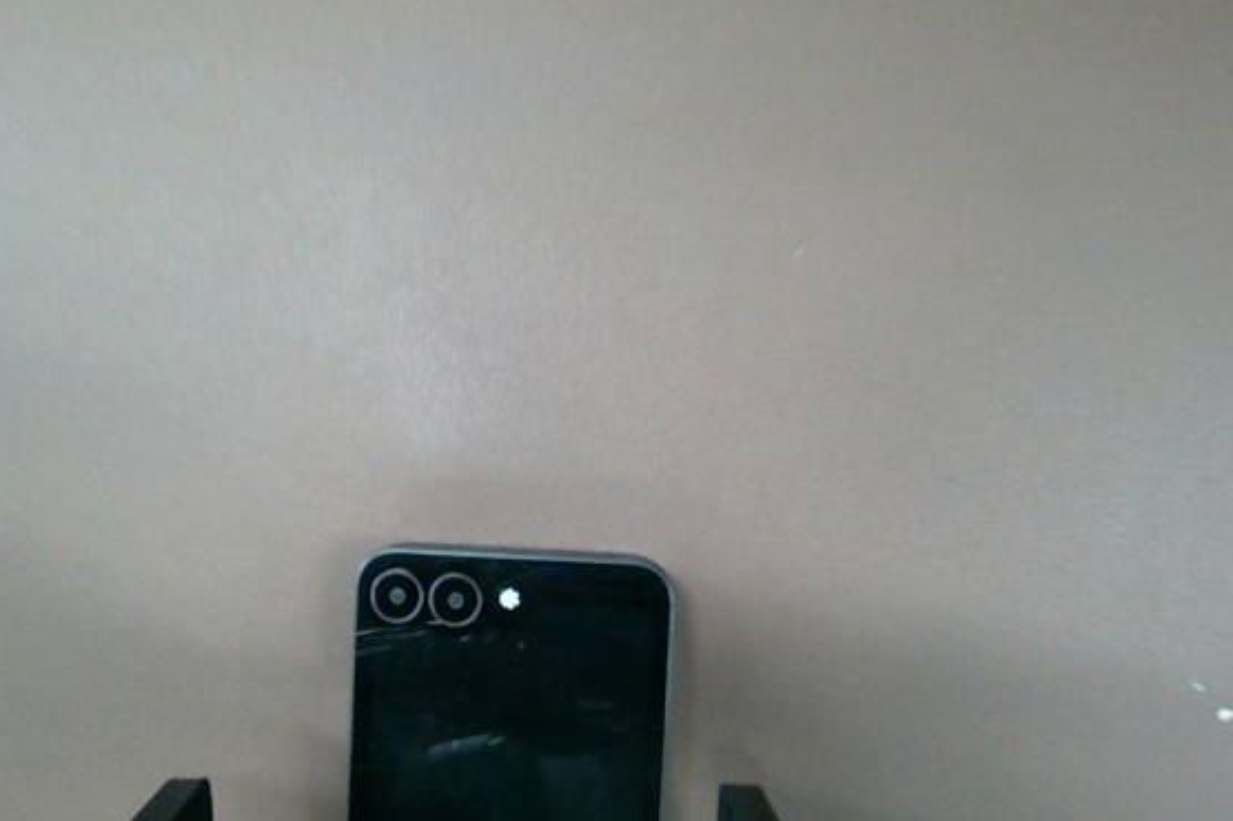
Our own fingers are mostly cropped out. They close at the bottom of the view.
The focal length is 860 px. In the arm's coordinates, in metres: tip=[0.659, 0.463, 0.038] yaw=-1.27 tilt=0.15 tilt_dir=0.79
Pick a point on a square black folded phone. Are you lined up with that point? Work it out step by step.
Square black folded phone: at (506, 733)
Going straight down, the gripper lands at: (490, 753)
Offset right in the picture ≈ 0.004 m
Offset up in the picture ≈ 0.005 m
Picture right, in the arm's axes = (cos(yaw), sin(yaw)) = (cos(-1.27), sin(-1.27)) = (0.296, -0.955)
Picture up, in the arm's axes = (-sin(yaw), cos(yaw)) = (0.955, 0.296)
Move = offset right × picture right + offset up × picture up = 0.004 × (0.296, -0.955) + 0.005 × (0.955, 0.296) = (0.006, -0.002) m
New position = tip + move = (0.659, 0.463) + (0.006, -0.002) = (0.665, 0.461) m
Length of the move = √(0.006² + (-0.002)²) = 0.006 m
Lined up (within 0.02 m)? 0.006 < 0.02, so yes
